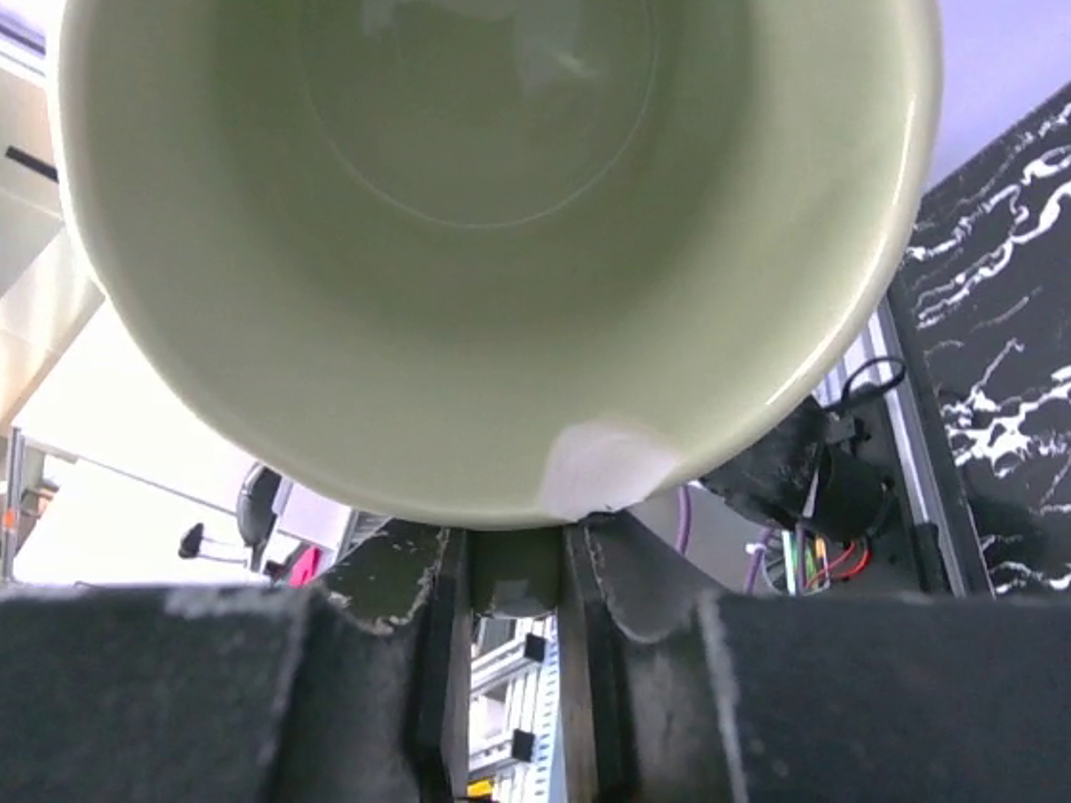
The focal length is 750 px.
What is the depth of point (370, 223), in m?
0.131
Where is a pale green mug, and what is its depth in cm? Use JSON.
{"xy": [491, 198], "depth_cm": 14.2}
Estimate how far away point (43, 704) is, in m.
0.031
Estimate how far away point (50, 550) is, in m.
2.587
